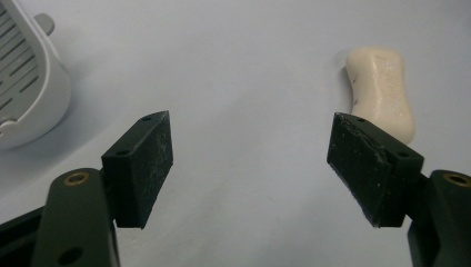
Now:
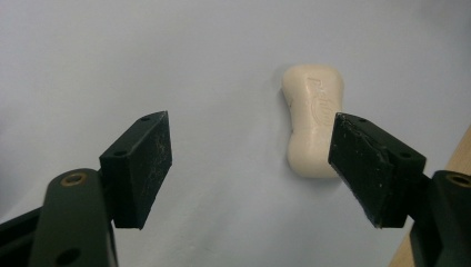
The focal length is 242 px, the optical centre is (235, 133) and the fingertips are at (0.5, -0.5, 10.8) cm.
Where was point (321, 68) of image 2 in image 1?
[386, 49]
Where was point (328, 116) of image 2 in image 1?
[393, 89]
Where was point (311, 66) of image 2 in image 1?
[376, 47]
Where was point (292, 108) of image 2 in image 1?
[357, 82]
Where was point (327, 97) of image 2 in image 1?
[392, 74]
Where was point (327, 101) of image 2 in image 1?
[392, 77]
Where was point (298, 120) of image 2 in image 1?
[363, 92]
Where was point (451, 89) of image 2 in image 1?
out of view
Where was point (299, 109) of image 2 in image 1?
[365, 82]
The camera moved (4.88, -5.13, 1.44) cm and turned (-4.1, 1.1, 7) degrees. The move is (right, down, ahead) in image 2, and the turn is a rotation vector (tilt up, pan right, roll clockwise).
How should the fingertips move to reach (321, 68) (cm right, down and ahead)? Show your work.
In image 1: (386, 49)
Lens distortion: small
Without the rotation = (386, 49) rotated by (4.1, -1.1, -7) degrees = (372, 12)
Disparity in y = 12 - 68 = -56 px
Pixels from centre = 12 - 133 = -121 px
Depth = (focal length * move down - pixels from centre * move ahead) / disparity = (242 * (-5.13) - (-121) * 1.44) / (-56) = (-1241.46 - (-174.24)) / (-56) = -1067.22 / (-56) = 19.1 cm
Right of the camera = (x - centre x) * depth / focal length = (321 - 235) * 19.1 / 242 = 6.8 cm
Down from the camera = (y - centre y) * depth / focal length = (68 - 133) * 19.1 / 242 = -5.1 cm
From the fingertips = (right, down, depth) - fingertips = (6.8, -5.1, 19.1) - (0.5, -0.5, 10.8) = (6.3, -4.6, 8.3) cm
Between the fingers? no
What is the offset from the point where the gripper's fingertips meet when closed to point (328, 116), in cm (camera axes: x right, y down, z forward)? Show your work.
In image 1: (393, 89)
Lens distortion: small
Without the rotation = (393, 89) rotated by (4.1, -1.1, -7) degrees = (382, 53)
Disparity in y = 53 - 116 = -63 px
Pixels from centre = 53 - 133 = -80 px
Depth = (focal length * move down - pixels from centre * move ahead) / disparity = (242 * (-5.13) - (-80) * 1.44) / (-63) = (-1241.46 - (-115.2)) / (-63) = -1126.26 / (-63) = 17.9 cm
Right of the camera = (x - centre x) * depth / focal length = (328 - 235) * 17.9 / 242 = 6.9 cm
Down from the camera = (y - centre y) * depth / focal length = (116 - 133) * 17.9 / 242 = -1.3 cm
From the fingertips = (right, down, depth) - fingertips = (6.9, -1.3, 17.9) - (0.5, -0.5, 10.8) = (6.4, -0.8, 7.1) cm
Between the fingers? no
